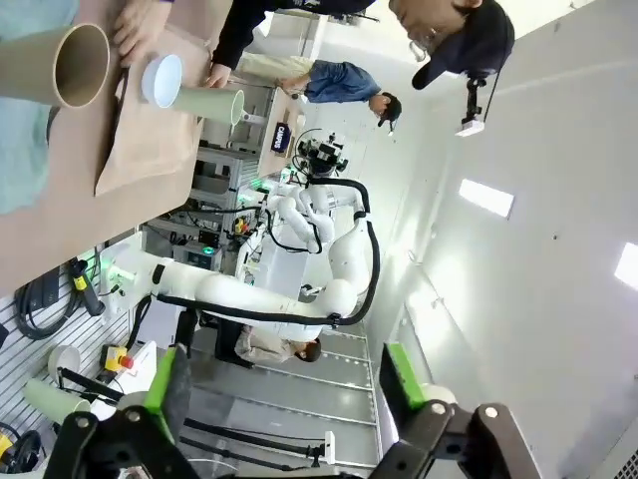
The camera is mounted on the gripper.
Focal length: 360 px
| depth reading for pixel (x=125, y=368) | 1.01 meters. |
| pixel (x=473, y=239) farther than the red emergency-stop button at (x=123, y=360) by | 1.88 meters. |
| depth to pixel (x=548, y=47) | 1.95 meters. |
| lens-to-pixel (x=232, y=207) distance | 2.40 meters. |
| range the red emergency-stop button at (x=123, y=360) to pixel (x=473, y=239) | 2.72 meters. |
| distance camera to pixel (x=108, y=266) | 0.91 meters. |
